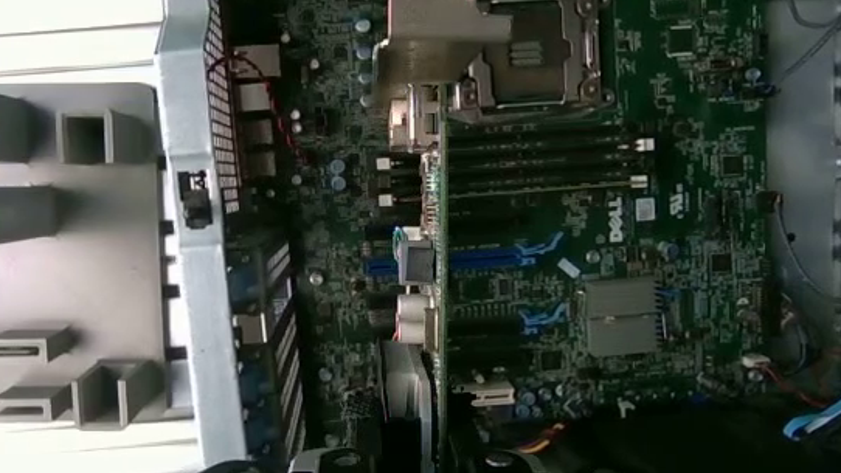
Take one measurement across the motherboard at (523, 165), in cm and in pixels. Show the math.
Actual span ≈ 28.6 cm
Endpoints: (283, 196), (764, 136)
Span in the image = √((764 - 283)² + (196 - 136)²) = 485 px
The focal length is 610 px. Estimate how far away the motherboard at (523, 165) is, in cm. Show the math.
Depth = focal length × actual span / span in the image = 610 × 28.6 / 485 = 36.0 cm
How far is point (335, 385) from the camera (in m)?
0.369
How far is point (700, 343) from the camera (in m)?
0.371
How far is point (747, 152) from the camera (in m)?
0.360
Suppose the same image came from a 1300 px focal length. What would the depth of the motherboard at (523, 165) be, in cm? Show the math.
Depth = focal length × actual span / span in the image = 1300 × 28.6 / 485 = 76.7 cm
